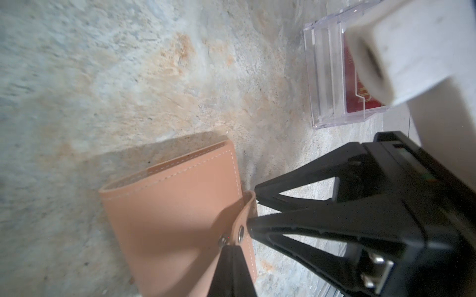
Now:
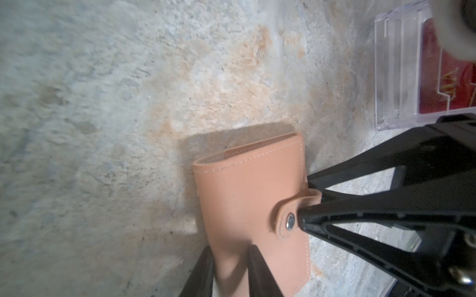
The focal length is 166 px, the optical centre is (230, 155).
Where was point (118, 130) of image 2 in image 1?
out of view
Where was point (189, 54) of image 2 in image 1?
[88, 65]
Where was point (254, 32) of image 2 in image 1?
[172, 40]
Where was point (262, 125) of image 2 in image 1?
[192, 134]
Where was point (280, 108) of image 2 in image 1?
[211, 117]
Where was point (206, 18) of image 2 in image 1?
[107, 25]
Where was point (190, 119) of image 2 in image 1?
[98, 137]
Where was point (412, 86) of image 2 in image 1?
[337, 88]
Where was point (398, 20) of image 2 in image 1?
[322, 31]
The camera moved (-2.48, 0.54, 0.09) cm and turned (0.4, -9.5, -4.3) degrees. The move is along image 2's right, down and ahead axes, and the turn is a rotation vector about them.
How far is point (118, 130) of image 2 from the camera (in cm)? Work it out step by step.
Match in image 1: out of view, so can't triangulate
Depth by eye ≈ 6.6 cm
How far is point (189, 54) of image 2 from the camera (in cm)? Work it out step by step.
Match in image 1: (88, 65)
Lens distortion: small, but non-square pixels can throw off triangulation
Depth by eye ≈ 7.7 cm
